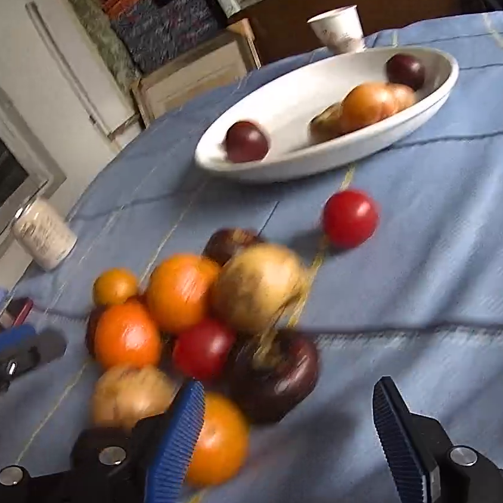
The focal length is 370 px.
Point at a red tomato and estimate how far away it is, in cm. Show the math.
Position in the image: (348, 217)
Edges: (326, 234), (373, 200)
Size in the image = sqrt((373 - 326)^2 + (234 - 200)^2) = 58 px
Real size ≈ 3.2 cm
Depth = focal length * real size / size in the image = 370 * 3.2 / 58 = 20.4 cm
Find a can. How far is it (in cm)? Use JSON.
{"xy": [44, 233], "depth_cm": 38.2}
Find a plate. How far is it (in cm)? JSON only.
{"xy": [282, 107], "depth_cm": 38.7}
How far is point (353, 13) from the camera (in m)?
0.41
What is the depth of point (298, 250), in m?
0.22
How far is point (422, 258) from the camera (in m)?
0.18
